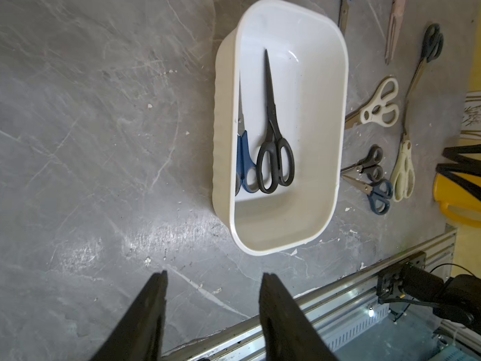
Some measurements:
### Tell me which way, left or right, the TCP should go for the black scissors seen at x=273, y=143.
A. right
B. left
A. right

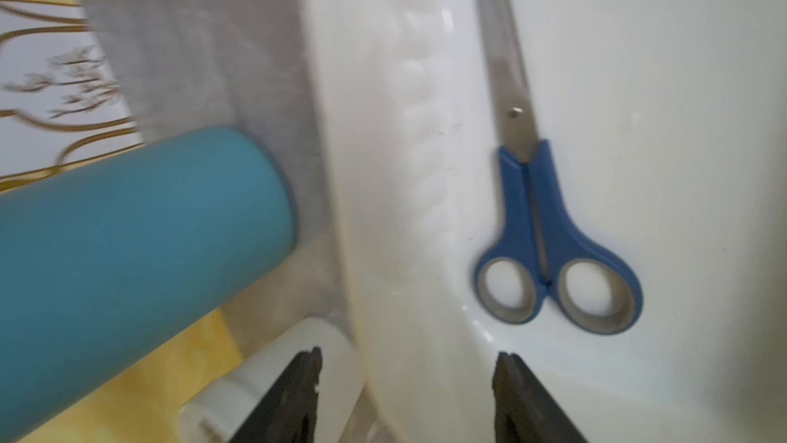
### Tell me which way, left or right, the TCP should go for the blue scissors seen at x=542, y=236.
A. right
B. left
A. right

